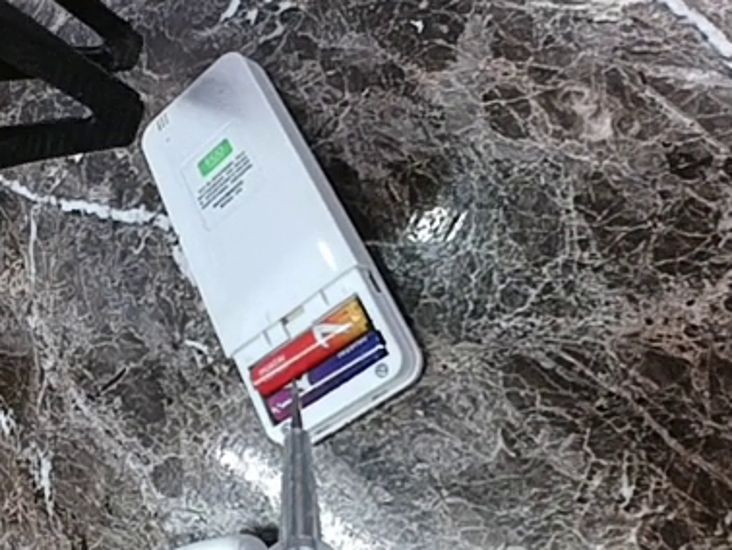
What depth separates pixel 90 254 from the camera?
27.4 centimetres

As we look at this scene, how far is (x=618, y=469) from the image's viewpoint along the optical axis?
0.165 m

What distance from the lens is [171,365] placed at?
241 millimetres

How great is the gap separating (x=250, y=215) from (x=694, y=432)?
149mm

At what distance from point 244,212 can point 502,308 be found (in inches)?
3.48

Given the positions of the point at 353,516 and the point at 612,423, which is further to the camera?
the point at 353,516

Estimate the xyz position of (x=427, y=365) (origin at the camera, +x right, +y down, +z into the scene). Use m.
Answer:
(0.018, 0.027, 0.196)

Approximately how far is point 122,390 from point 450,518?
142 mm

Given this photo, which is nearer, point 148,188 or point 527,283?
point 527,283

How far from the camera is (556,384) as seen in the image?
17.7 centimetres

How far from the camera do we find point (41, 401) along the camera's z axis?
27.3 cm

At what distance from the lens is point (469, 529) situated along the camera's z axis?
0.590 feet

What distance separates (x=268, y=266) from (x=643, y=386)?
0.117 metres

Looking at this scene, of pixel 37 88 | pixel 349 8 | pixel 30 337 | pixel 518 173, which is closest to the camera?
pixel 518 173

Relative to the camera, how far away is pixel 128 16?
0.293m

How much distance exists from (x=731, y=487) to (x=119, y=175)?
0.257m

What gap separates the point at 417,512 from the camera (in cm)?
18.8

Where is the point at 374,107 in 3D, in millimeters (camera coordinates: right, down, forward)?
(3, -57, 220)

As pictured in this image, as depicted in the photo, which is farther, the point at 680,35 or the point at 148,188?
the point at 148,188

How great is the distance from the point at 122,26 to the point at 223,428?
154 mm

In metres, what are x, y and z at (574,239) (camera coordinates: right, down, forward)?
(0.059, -0.011, 0.182)

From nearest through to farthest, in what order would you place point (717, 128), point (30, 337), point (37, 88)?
point (717, 128), point (30, 337), point (37, 88)

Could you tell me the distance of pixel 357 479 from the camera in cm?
19.9
